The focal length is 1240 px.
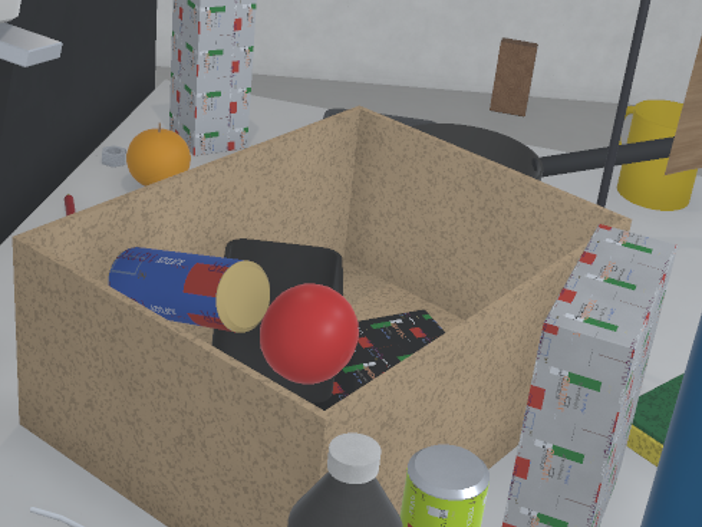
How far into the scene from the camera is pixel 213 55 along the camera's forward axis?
1398 mm

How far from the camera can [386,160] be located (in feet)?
3.893

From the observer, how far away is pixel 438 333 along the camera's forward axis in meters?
1.111

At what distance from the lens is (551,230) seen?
42.89 inches

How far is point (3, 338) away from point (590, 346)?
552mm

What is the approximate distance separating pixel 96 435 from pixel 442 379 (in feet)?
0.866

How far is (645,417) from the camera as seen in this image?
103.4 centimetres

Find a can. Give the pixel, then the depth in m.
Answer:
(193, 287), 0.911 m

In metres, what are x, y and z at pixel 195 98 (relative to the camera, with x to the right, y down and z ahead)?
(-0.175, -0.187, 1.414)

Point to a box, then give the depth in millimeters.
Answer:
[211, 55], 1397 millimeters

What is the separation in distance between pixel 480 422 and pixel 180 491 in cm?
23.2

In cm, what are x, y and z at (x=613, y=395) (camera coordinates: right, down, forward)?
(17.0, 8.6, 79.6)

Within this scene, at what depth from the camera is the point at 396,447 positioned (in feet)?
2.799

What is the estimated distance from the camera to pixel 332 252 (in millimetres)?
1079

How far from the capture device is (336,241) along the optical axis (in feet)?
4.087
